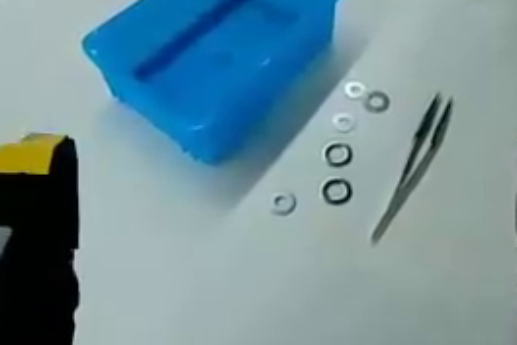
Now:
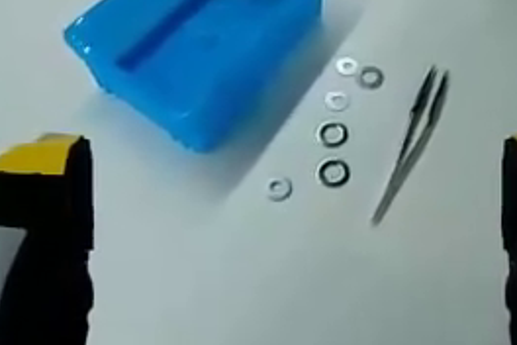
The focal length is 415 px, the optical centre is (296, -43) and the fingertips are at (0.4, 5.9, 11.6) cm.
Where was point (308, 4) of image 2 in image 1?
[320, 28]
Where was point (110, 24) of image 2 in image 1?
[126, 36]
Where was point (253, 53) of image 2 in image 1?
[265, 72]
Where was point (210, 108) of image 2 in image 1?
[221, 123]
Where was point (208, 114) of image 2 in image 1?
[218, 128]
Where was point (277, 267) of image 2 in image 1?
[277, 278]
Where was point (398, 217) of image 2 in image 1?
[398, 235]
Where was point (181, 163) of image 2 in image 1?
[189, 174]
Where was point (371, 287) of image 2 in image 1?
[368, 301]
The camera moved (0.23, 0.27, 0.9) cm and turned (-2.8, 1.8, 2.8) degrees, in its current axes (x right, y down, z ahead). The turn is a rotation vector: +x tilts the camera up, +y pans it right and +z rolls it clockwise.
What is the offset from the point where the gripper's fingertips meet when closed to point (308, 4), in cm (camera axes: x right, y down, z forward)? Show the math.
In image 1: (320, 28)
Lens distortion: small
Corrected for the turn = (320, 28) rotated by (2.8, -1.8, -2.8) degrees = (310, 6)
Disparity in x = 310 - 308 = 2 px, too small to triangulate
Depth by eye ≈ 29.5 cm
Right of the camera = (x - centre x) · depth / focal length = (308 - 296) · 29.5 / 415 = 0.9 cm
Down from the camera = (y - centre y) · depth / focal length = (4 - (-43)) · 29.5 / 415 = 3.3 cm
Offset = (right, down, depth) - fingertips = (0.9, 3.3, 29.5) - (0.4, 5.9, 11.6) = (0.5, -2.6, 17.9) cm
Between the fingers? no
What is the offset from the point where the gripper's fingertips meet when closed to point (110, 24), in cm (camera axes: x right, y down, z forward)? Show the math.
In image 1: (126, 36)
Lens distortion: too large to triangulate
Depth by eye ≈ 27.7 cm
Right of the camera ≈ -13.5 cm
Down from the camera ≈ 4.8 cm
Offset = (right, down, depth) - fingertips = (-13.5, 4.8, 27.7) - (0.4, 5.9, 11.6) = (-13.9, -1.1, 16.1) cm
Between the fingers? no
